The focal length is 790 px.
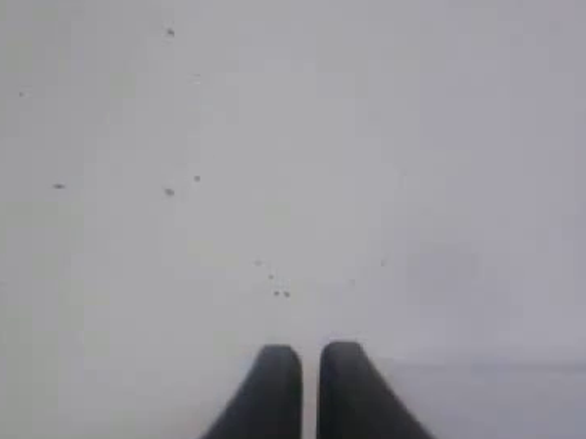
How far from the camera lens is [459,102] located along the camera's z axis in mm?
691

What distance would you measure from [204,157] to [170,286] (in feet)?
0.373

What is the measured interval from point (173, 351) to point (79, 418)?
9.6 cm

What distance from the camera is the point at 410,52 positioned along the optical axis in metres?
0.684

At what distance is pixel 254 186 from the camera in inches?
26.79

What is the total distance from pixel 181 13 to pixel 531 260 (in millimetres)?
373

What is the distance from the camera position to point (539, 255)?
0.708 meters

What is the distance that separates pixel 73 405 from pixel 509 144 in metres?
0.437

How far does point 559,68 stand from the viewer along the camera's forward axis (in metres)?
0.695

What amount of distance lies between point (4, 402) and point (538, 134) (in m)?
0.511

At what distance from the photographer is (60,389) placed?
26.56 inches

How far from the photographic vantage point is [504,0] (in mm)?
687

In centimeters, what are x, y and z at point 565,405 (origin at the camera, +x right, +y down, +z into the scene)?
(20.7, 14.1, 60.1)

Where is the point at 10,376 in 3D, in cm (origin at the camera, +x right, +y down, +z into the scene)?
(-23.4, 13.1, 67.0)

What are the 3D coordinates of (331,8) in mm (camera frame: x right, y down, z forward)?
(33, -179, 675)

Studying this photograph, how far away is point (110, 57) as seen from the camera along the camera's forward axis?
66.4 centimetres

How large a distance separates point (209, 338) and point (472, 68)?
1.072 ft

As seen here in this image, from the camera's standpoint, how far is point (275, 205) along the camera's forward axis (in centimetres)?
68.3
